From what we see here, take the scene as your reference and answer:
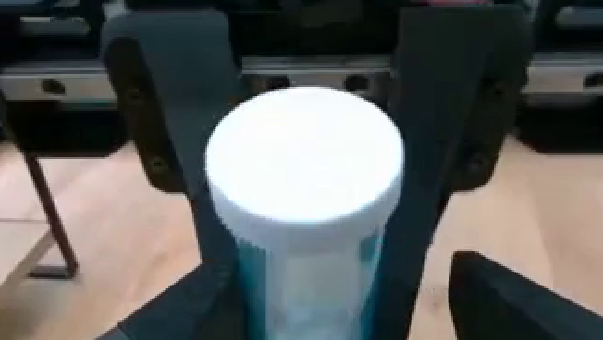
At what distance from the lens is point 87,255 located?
0.455 meters

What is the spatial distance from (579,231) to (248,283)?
1.264 ft

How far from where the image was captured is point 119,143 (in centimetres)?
18.0

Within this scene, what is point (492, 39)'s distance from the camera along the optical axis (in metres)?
0.128

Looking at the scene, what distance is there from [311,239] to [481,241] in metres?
0.373

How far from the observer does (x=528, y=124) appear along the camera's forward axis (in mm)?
174

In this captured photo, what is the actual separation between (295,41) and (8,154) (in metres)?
0.556

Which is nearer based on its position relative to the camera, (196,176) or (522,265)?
(196,176)

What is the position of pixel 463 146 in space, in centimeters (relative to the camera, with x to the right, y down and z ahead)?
(4.1, -0.6, 15.2)

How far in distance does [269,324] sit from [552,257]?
0.351 metres

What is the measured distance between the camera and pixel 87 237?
0.475 metres

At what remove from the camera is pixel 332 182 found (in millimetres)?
75

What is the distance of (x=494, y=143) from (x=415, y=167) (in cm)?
4.0

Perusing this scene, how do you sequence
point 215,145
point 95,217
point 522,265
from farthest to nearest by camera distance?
point 95,217 → point 522,265 → point 215,145

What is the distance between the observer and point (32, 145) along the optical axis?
0.176m

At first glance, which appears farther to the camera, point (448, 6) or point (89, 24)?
point (89, 24)

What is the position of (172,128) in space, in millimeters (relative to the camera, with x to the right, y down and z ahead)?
(-28, -9, 129)

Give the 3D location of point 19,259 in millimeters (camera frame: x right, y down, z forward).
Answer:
(-182, 58, 380)

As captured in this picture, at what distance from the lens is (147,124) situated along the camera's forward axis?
5.85 inches

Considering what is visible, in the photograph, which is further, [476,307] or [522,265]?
[522,265]

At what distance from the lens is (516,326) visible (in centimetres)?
8.1

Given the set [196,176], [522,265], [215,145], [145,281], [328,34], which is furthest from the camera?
[145,281]

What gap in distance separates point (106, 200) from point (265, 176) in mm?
479
